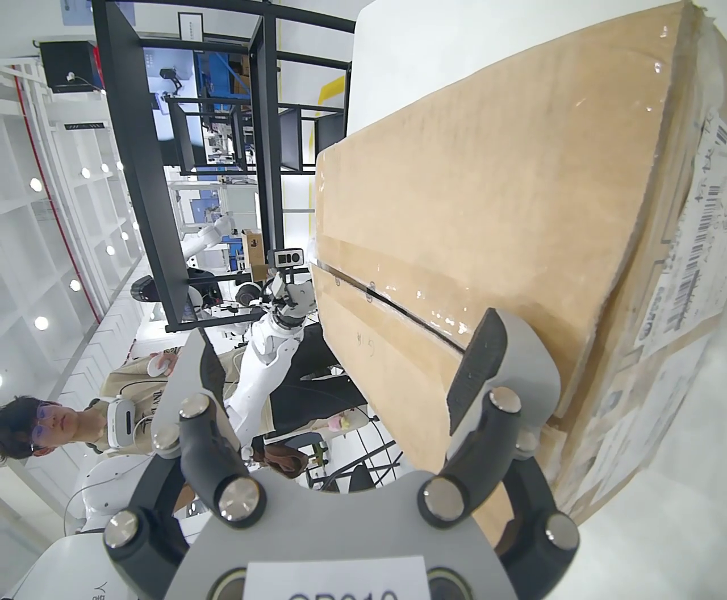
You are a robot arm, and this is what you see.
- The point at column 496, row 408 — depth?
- 7.0 centimetres
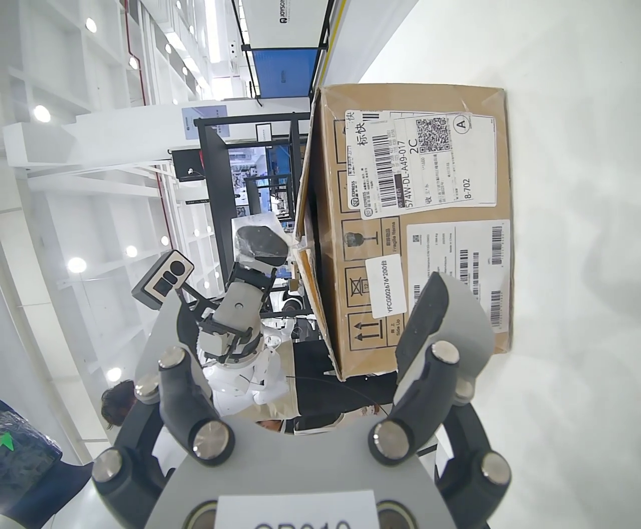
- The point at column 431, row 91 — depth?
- 18.8 centimetres
